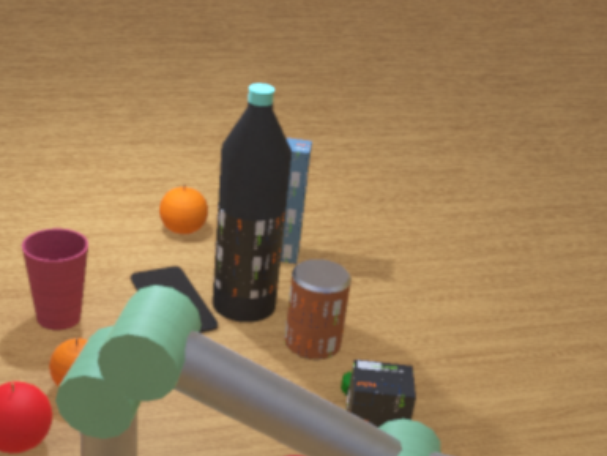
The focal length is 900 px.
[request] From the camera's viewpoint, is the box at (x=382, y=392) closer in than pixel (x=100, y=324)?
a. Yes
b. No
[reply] a.
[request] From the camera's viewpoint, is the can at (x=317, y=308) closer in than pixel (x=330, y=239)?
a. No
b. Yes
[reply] b.
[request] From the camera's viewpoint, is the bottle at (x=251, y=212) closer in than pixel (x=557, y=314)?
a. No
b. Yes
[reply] b.
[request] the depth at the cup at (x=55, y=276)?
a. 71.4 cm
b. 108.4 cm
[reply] b.
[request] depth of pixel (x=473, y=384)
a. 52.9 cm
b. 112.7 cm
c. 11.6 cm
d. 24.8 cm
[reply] b.
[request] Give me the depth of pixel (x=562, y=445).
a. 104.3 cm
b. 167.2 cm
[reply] a.
